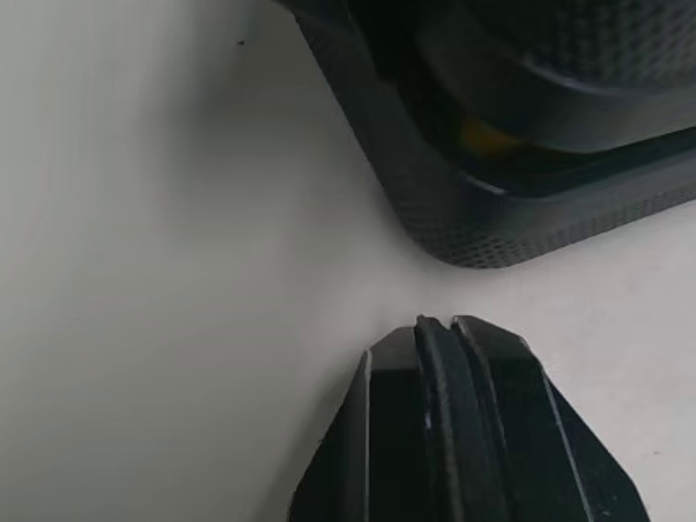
closest to lens, the spot at pixel column 441, row 65 or the spot at pixel column 165, row 389: the spot at pixel column 441, row 65
closest to lens, the spot at pixel column 578, row 369 or the spot at pixel column 408, row 404: the spot at pixel column 408, row 404
lens-to-spot at pixel column 217, row 249 distance: 100 millimetres
